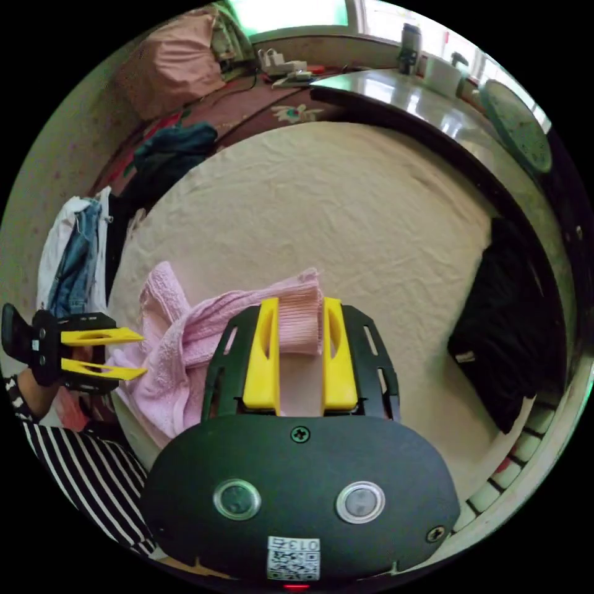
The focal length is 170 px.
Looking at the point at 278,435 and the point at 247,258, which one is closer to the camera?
the point at 278,435

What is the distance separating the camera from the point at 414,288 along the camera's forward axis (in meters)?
0.160

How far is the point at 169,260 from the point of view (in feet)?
0.672

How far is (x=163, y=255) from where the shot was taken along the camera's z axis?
20.8 cm

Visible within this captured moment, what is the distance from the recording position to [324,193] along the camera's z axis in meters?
0.183

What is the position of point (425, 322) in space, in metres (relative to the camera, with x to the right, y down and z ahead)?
(0.136, 0.022, 0.155)

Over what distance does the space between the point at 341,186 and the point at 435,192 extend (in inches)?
5.38

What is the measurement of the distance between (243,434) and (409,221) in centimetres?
23.7

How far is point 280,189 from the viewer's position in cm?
19.2

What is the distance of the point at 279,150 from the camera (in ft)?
0.659

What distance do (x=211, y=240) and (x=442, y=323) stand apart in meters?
0.292

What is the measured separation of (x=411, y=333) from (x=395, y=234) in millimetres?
109

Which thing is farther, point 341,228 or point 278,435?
point 341,228

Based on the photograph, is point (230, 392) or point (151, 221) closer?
point (230, 392)

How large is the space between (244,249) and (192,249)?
80 mm

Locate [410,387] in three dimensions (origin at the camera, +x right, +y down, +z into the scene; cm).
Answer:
(12.1, 9.2, 15.0)

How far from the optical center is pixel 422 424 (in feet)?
0.464

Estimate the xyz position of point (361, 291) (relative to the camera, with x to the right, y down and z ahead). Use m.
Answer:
(0.063, -0.010, 0.168)

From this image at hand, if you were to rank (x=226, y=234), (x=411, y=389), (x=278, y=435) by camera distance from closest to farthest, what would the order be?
(x=278, y=435) < (x=411, y=389) < (x=226, y=234)

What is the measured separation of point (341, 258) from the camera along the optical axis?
0.173m

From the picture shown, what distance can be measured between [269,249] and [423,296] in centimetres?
17.7

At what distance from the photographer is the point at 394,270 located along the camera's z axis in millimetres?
165

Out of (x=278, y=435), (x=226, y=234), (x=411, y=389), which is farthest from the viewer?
(x=226, y=234)
